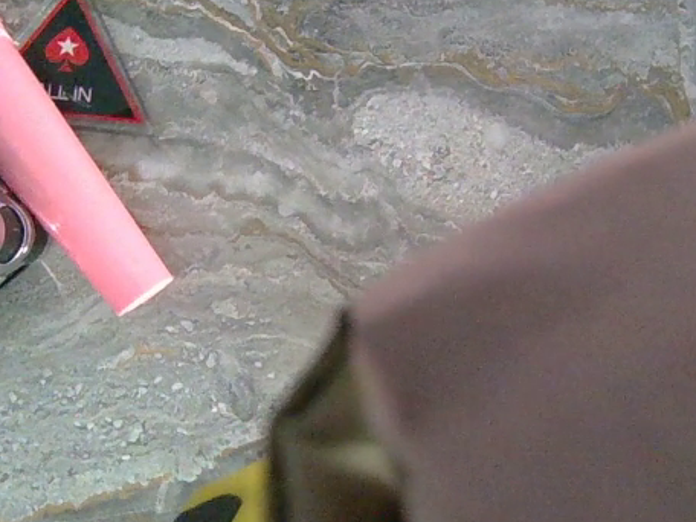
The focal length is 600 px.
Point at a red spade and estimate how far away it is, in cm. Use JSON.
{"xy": [66, 49], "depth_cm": 22.6}
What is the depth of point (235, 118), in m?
0.246
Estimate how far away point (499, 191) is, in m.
0.270
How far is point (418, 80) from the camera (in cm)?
26.5
